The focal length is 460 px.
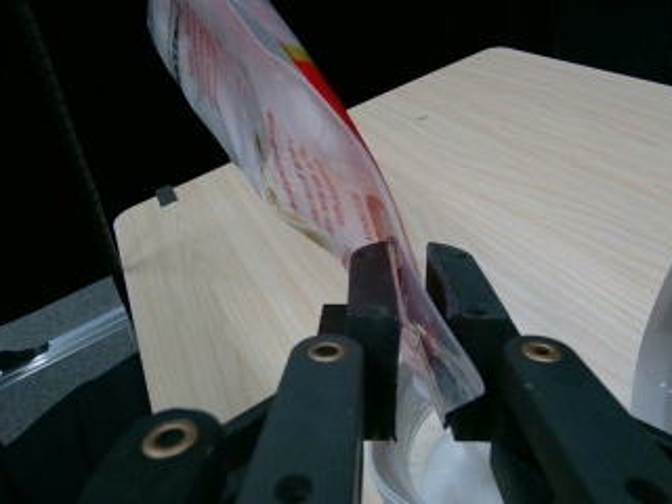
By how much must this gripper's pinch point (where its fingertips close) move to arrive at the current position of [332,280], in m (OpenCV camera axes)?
(-0.019, 0.015, 0.266)

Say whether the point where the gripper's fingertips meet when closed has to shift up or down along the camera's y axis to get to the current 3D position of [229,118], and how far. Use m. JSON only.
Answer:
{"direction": "up", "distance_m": 0.056}

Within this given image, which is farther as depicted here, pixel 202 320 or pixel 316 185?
pixel 202 320

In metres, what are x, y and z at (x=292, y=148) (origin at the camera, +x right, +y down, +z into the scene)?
(-0.013, -0.032, 0.144)

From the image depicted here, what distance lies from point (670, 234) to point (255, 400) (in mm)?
322

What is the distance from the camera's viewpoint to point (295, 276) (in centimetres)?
39.3

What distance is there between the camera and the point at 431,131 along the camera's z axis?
0.524 metres

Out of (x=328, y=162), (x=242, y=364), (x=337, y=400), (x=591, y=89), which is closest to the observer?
(x=337, y=400)

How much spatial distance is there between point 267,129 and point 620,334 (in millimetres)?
252

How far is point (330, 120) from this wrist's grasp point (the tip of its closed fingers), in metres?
0.051

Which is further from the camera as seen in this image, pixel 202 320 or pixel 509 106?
pixel 509 106

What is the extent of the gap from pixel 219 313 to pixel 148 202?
0.809 feet

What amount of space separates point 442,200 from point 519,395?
1.210ft

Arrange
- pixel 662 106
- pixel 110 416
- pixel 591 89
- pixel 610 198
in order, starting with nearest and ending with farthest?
pixel 610 198 < pixel 110 416 < pixel 662 106 < pixel 591 89

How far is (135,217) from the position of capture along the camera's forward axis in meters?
0.542

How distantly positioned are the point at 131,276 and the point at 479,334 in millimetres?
437

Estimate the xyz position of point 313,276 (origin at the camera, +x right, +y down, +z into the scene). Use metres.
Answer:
(-0.018, 0.020, 0.387)

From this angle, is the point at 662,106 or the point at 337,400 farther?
the point at 662,106

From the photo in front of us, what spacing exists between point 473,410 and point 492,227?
0.315 meters

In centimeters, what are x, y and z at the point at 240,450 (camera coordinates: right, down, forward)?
(-1.4, 2.9, 6.7)

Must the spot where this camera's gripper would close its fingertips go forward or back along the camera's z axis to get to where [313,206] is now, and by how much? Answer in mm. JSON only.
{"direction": "forward", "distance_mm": 41}

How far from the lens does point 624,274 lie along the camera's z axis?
11.99 inches

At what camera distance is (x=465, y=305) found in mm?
83

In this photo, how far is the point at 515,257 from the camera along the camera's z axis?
343 mm

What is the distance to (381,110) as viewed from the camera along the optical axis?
1.958ft

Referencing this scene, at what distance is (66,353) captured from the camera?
52.03 inches

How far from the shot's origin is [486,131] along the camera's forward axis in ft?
1.619
